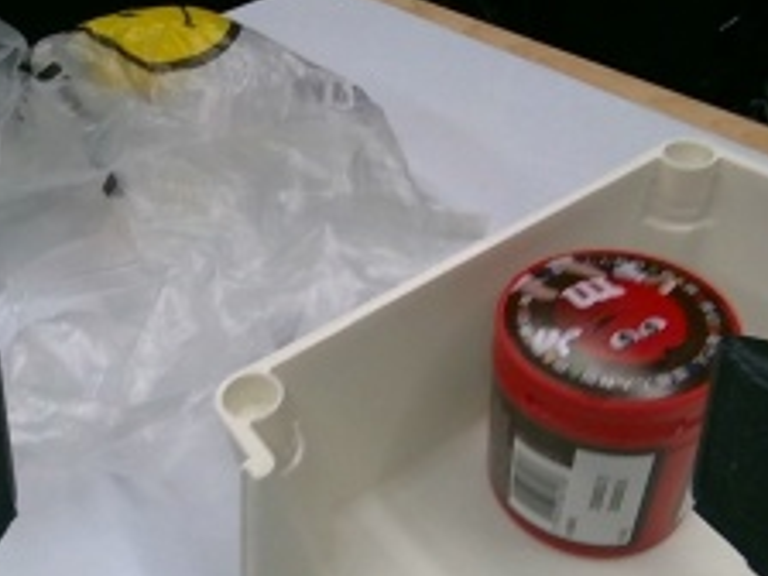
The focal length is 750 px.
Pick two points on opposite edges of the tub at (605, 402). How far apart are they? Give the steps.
Actual size ≈ 9.6 cm
Opposite edges: (545, 544), (638, 253)
Apparent size = sqrt((638 - 545)^2 + (544 - 253)^2) = 305 px
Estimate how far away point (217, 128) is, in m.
0.334
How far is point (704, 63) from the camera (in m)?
1.495
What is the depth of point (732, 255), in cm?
26.0
